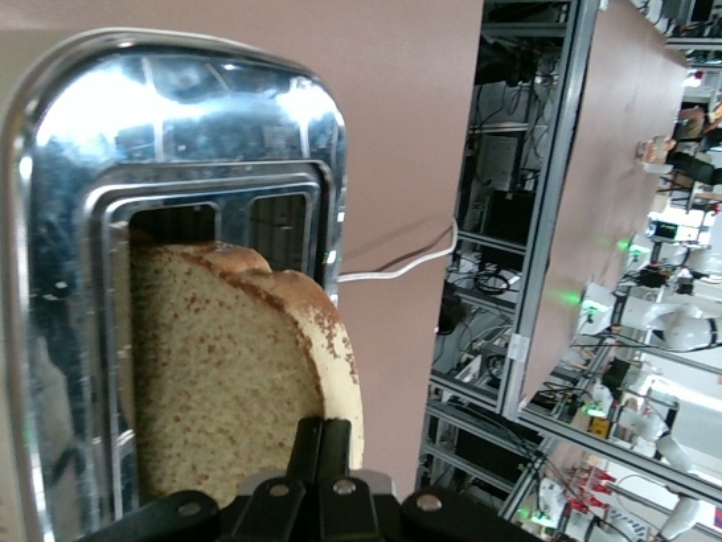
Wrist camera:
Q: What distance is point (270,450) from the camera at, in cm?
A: 16.8cm.
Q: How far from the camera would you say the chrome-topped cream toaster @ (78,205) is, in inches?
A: Estimated at 5.8in.
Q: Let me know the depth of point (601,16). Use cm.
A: Maybe 117.7cm.
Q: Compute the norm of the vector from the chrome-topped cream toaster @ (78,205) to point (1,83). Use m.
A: I get 0.039m.
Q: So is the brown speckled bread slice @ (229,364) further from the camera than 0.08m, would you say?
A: yes
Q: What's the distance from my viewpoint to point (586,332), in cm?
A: 199.4cm from the camera.
